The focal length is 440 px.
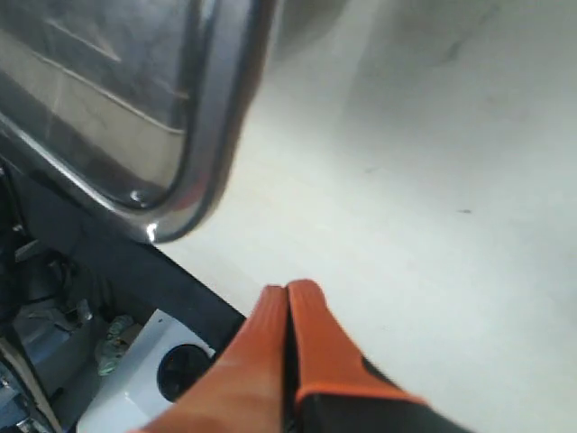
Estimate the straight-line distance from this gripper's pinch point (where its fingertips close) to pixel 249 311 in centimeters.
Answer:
18.0

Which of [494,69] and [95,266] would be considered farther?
[95,266]

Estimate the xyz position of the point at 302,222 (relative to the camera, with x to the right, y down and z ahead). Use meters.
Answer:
(0.008, 0.013, 0.218)

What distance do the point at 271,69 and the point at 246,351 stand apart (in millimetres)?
130

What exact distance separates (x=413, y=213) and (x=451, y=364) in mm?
79

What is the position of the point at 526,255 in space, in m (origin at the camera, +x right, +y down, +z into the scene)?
(0.083, 0.020, 0.155)

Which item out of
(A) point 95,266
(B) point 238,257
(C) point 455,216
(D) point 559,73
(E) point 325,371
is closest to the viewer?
(E) point 325,371

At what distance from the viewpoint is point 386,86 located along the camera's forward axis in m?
0.156

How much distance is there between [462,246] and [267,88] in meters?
0.102

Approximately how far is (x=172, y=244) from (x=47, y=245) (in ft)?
0.643

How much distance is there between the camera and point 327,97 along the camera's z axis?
174mm

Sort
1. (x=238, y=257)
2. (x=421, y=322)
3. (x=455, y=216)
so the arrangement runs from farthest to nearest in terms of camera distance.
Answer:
(x=238, y=257) → (x=421, y=322) → (x=455, y=216)

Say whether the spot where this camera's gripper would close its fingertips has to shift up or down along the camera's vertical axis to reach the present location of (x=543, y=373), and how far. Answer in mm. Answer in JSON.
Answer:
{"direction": "down", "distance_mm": 35}

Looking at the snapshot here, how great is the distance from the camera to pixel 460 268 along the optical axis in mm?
174

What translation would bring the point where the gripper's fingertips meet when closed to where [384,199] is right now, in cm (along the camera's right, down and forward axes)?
(3.8, -3.2, 6.0)

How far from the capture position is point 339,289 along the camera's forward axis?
22.5cm

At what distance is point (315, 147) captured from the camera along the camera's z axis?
0.190 metres

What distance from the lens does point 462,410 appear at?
0.702ft

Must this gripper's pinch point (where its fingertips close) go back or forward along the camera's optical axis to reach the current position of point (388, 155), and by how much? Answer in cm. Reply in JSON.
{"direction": "forward", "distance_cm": 4.9}

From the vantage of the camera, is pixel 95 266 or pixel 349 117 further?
pixel 95 266

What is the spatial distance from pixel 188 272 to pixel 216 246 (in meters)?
0.067

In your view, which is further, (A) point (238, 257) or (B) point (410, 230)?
(A) point (238, 257)

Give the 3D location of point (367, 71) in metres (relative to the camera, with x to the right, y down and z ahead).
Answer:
(0.028, -0.044, 0.158)

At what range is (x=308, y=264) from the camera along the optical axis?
231 mm

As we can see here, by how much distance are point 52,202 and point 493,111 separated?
1.169ft

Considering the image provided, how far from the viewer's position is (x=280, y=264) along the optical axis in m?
0.246

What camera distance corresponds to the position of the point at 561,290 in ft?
0.503
